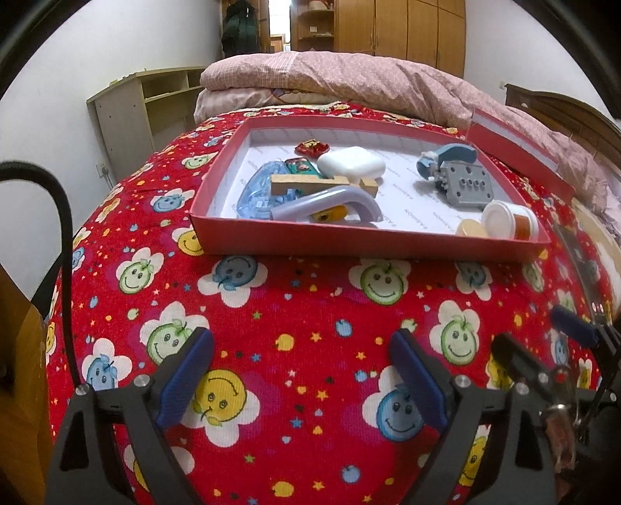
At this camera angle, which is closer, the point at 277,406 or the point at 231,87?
the point at 277,406

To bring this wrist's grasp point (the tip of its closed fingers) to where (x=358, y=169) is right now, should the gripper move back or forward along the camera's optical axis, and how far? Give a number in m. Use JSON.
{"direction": "forward", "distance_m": 0.039}

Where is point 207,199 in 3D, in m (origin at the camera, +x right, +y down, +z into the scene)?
(-0.060, -0.043, 0.142)

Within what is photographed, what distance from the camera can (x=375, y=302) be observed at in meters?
0.124

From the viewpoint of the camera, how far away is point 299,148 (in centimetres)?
21.9

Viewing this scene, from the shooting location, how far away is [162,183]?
0.652ft

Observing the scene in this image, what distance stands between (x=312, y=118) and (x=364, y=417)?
0.263 metres

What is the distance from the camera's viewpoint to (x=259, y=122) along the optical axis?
0.223 metres

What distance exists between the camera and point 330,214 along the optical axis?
154 millimetres

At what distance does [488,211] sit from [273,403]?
0.199 metres

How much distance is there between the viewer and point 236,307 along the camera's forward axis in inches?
4.84

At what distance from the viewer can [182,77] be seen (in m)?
1.067

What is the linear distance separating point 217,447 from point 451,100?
90.6 cm

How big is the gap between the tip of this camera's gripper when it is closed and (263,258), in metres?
0.046

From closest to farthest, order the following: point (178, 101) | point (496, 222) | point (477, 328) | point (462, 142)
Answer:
point (477, 328)
point (496, 222)
point (462, 142)
point (178, 101)

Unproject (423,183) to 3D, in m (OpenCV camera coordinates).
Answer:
(0.117, -0.078, 0.196)

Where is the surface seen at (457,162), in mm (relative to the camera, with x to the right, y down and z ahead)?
(146, -96, 170)

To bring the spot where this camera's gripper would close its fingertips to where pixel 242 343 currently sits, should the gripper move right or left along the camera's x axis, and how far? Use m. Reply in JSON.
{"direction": "left", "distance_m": 0.028}

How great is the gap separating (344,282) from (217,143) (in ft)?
0.777

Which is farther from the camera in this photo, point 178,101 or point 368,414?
point 178,101

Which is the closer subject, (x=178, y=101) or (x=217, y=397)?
(x=217, y=397)

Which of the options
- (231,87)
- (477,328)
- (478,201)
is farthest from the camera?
(231,87)

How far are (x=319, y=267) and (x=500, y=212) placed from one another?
0.476 ft

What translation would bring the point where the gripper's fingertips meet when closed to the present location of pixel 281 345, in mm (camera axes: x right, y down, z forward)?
(-9, 4, -19)

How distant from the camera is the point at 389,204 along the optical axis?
0.570 ft

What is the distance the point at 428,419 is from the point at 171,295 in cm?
14.2

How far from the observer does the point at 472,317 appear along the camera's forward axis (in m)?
0.114
